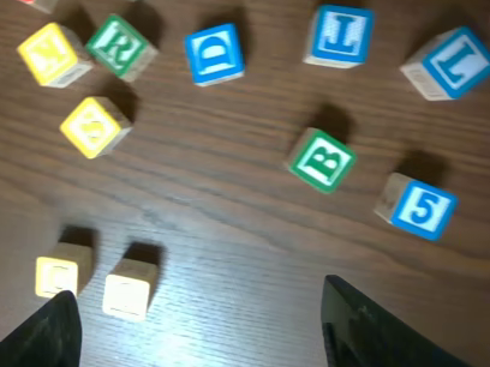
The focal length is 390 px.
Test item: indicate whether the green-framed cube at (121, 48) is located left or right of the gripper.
left
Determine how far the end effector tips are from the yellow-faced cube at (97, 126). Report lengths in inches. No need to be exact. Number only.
7
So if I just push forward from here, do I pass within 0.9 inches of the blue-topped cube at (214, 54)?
no
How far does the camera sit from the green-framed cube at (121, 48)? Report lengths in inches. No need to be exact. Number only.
10
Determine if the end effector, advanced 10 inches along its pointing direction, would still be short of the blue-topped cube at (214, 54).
no
